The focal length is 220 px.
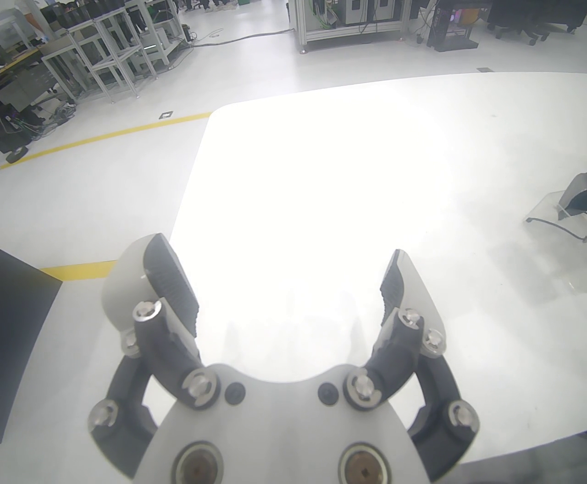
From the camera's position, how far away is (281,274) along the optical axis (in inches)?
9.52

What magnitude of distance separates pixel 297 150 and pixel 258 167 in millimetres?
74

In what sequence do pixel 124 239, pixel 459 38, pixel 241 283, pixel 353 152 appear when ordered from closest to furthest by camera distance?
pixel 241 283, pixel 353 152, pixel 124 239, pixel 459 38

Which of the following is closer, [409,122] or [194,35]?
[409,122]

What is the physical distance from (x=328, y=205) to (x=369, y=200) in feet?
0.175

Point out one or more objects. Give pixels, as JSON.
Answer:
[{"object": "stand", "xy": [551, 216]}]

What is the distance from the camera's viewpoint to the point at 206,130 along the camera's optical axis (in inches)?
17.29

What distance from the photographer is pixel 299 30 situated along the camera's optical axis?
7.760 ft

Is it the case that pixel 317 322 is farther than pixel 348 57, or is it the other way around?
pixel 348 57

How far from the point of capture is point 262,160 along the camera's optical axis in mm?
362

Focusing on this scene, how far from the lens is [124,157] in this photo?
1.770 m

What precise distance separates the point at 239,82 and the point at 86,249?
2.151 m

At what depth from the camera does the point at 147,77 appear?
2.868 metres

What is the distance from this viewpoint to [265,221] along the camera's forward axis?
288 millimetres

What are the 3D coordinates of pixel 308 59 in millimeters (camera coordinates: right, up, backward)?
(262, 2060, -2394)

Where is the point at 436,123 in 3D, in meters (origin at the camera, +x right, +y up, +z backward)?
(0.256, 0.201, -0.356)

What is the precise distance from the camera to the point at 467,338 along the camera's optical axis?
0.182 meters

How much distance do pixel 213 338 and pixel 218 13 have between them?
7400 mm
